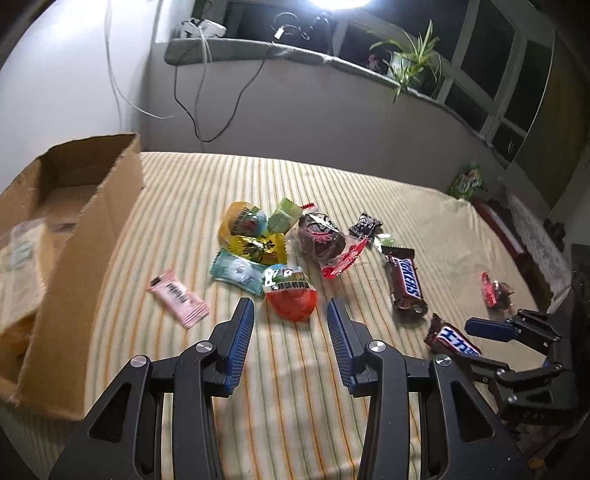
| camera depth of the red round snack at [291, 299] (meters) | 0.152 |
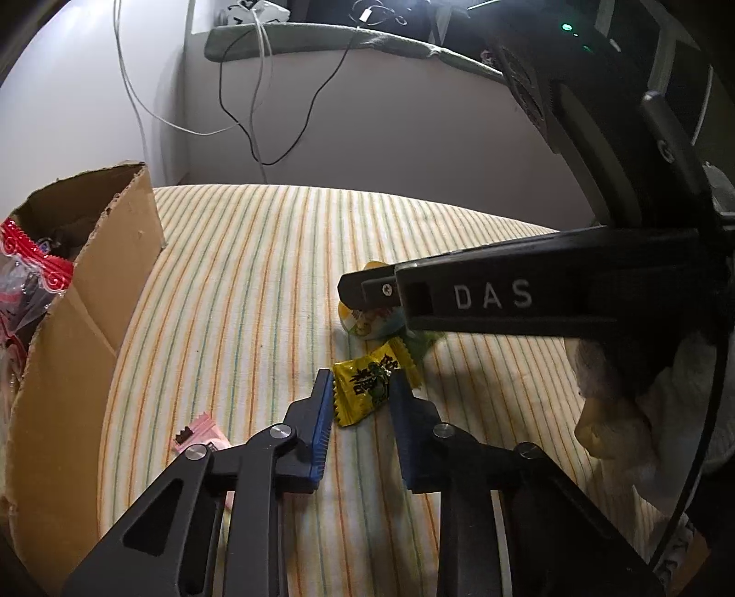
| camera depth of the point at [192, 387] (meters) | 0.111 |
